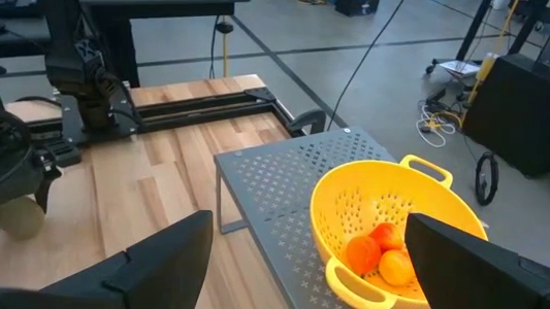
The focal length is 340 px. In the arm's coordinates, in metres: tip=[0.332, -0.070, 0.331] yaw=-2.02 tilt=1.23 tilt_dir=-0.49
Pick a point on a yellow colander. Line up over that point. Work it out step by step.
Yellow colander: pixel (367, 194)
Going straight down, the gripper lands: below the image
Error right in the image ≈ 0.095 m
Error up in the image ≈ 0.180 m
Image right, in the arm's axes = (cos(yaw), sin(yaw)) = (cos(-2.02), sin(-2.02)) = (-0.434, -0.901)
Image up, in the arm's axes = (-sin(yaw), cos(yaw)) = (0.901, -0.434)
Move = error right × image right + error up × image up = 0.095 × (-0.434, -0.901) + 0.180 × (0.901, -0.434) = (0.121, -0.164) m
Target = tip + move = (0.332, -0.070) + (0.121, -0.164) = (0.453, -0.234) m
Length of the move = √(0.121² + (-0.164)²) = 0.204 m
Lined up to begin with (within 0.02 m)? 0.204 ≥ 0.02, so no
